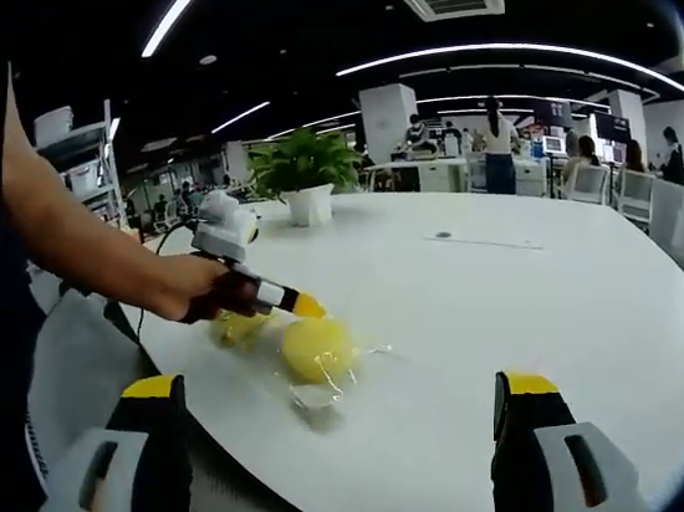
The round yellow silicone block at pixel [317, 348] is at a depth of 25.5 centimeters.
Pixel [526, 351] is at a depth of 23.0 centimeters.
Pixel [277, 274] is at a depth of 54.6 centimeters.
